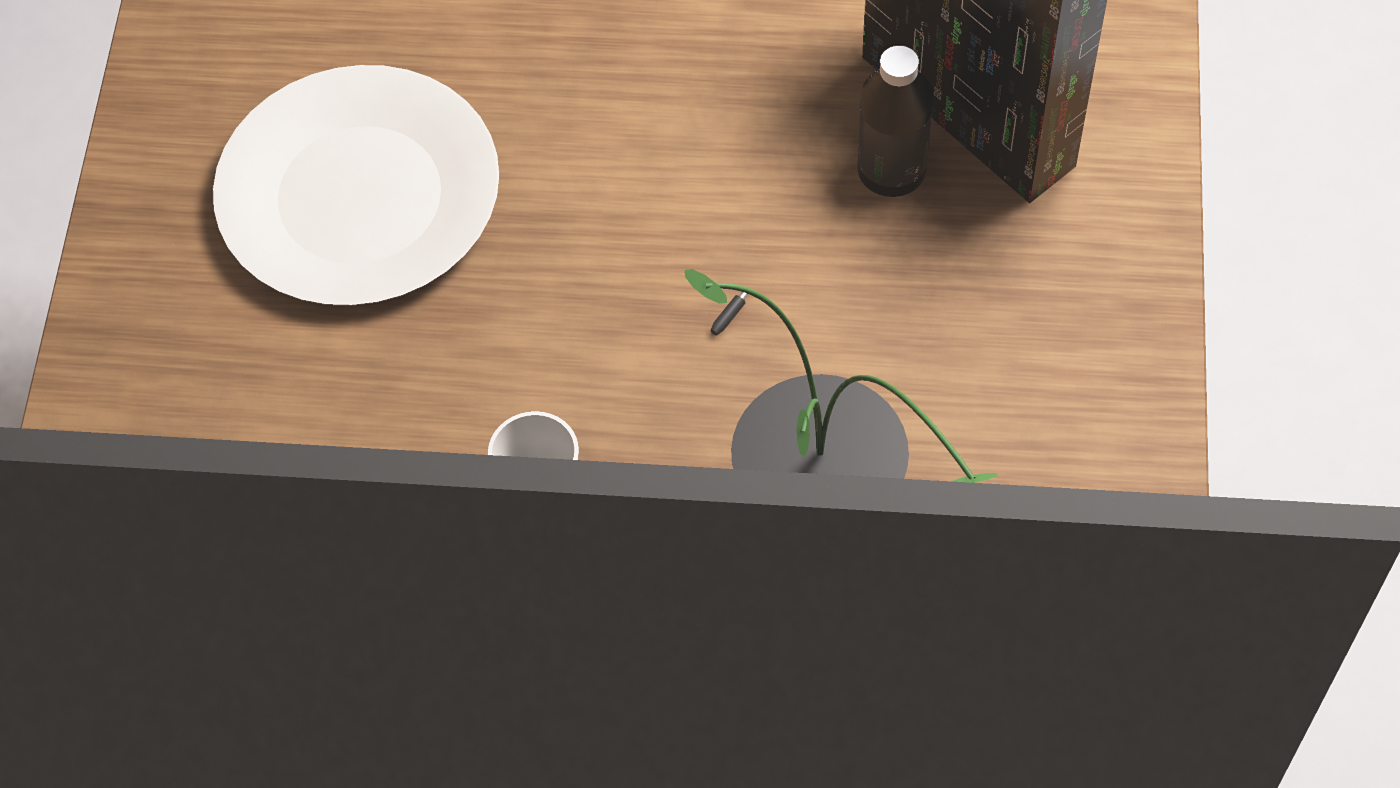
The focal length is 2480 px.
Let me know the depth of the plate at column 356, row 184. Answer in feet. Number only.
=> 6.9
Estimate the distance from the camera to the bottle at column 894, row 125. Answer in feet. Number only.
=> 6.5
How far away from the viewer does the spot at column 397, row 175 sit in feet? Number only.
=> 6.9
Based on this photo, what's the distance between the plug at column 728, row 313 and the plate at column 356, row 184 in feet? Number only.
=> 1.1
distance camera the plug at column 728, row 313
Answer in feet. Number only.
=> 6.6
